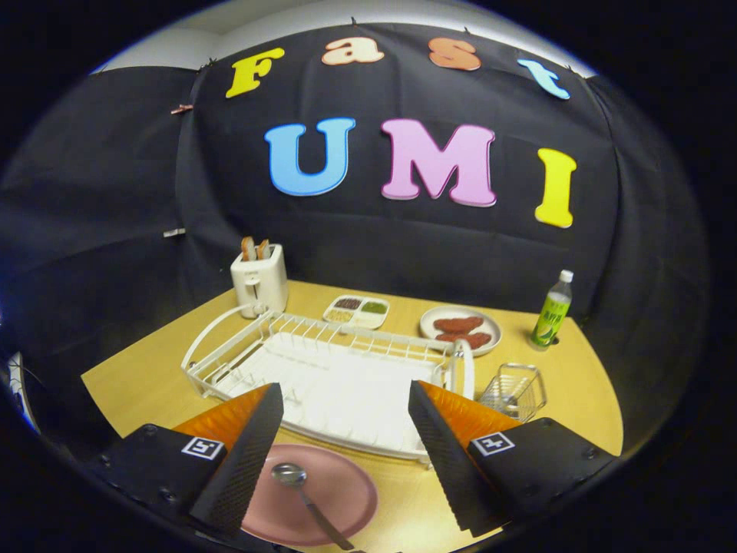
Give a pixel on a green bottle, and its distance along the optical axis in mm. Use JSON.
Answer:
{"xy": [553, 311], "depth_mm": 437}

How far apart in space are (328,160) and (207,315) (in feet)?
2.074

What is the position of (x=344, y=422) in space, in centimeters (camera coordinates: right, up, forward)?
(-3.0, -23.7, 30.0)

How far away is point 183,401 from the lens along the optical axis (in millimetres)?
288

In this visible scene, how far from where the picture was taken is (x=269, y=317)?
0.510 meters

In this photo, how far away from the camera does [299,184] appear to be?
2.419 feet

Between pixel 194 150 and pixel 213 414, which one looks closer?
pixel 213 414

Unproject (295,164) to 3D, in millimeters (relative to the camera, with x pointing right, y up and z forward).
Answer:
(-228, 418, 714)

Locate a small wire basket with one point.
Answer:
(515, 390)

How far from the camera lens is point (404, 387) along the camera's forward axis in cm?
37.3

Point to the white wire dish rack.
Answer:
(326, 369)

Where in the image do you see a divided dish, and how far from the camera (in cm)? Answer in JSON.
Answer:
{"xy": [356, 310], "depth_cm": 64.2}

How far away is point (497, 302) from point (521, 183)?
454 mm

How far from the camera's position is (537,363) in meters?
0.432

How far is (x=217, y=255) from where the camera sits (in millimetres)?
857

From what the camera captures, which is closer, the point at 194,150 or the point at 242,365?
the point at 242,365

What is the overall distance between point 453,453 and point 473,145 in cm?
80.9

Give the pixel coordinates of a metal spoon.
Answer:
[303, 491]

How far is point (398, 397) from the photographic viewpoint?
350 millimetres

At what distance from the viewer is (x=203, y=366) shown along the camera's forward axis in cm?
32.5

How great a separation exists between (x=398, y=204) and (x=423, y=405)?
68.7 cm

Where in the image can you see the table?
(572, 384)

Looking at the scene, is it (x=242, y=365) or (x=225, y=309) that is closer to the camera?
(x=242, y=365)
